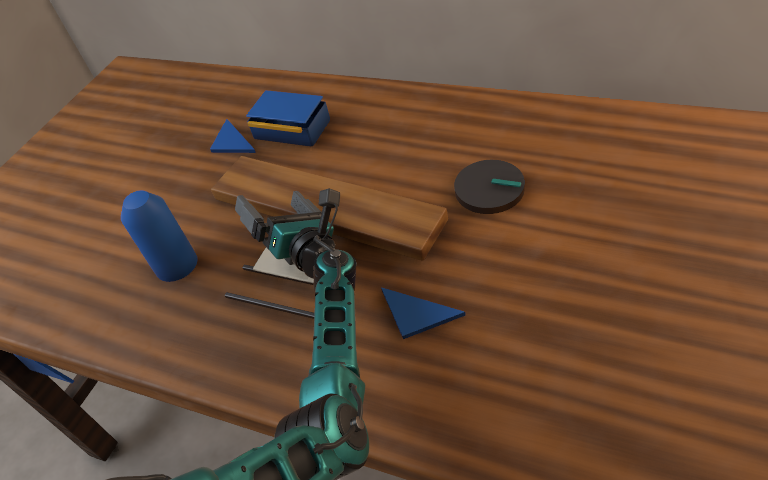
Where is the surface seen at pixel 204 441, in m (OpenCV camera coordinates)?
(-0.488, 0.548, 1.777)

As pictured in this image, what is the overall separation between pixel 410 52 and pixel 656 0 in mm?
826

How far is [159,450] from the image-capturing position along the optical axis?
5.843ft

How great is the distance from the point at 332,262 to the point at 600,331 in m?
0.389

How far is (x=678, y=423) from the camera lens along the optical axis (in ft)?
2.658

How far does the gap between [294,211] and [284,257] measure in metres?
0.151

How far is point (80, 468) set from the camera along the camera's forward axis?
178.4 centimetres

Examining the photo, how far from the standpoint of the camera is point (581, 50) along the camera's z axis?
208.7cm

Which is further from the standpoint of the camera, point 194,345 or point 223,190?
point 223,190

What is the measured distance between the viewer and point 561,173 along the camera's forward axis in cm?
113.3

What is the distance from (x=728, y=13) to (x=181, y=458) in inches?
76.65

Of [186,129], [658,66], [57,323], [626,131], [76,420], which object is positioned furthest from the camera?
[658,66]

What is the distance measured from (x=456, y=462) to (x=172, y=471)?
1168 millimetres

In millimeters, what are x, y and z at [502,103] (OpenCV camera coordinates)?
(234, -269, 1289)

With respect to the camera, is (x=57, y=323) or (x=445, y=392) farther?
(x=57, y=323)

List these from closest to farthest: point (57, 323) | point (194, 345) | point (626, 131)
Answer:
point (194, 345) → point (57, 323) → point (626, 131)

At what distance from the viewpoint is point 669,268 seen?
0.965m

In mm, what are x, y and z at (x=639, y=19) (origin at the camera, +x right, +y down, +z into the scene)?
(760, -656, 1943)

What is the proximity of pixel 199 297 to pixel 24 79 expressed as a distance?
2236mm

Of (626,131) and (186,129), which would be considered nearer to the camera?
(626,131)

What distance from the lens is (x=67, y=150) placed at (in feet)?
4.687

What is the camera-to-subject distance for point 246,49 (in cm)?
261.7

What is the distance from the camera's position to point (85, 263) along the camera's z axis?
1.179m
